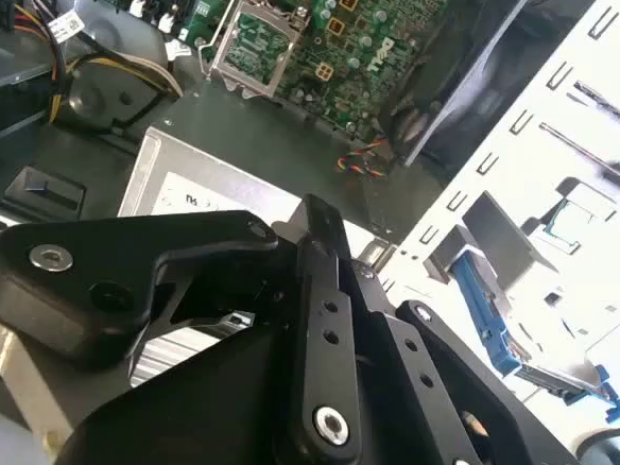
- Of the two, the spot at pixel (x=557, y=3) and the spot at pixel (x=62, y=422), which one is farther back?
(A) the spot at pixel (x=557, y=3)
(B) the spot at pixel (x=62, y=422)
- A
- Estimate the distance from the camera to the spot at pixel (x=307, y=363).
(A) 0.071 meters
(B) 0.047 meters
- A
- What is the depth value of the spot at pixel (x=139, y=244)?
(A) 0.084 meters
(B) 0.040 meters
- A
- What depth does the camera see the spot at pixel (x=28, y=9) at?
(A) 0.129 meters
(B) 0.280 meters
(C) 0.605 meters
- B
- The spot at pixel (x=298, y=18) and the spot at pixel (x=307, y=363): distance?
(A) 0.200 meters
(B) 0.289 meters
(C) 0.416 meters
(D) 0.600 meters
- B
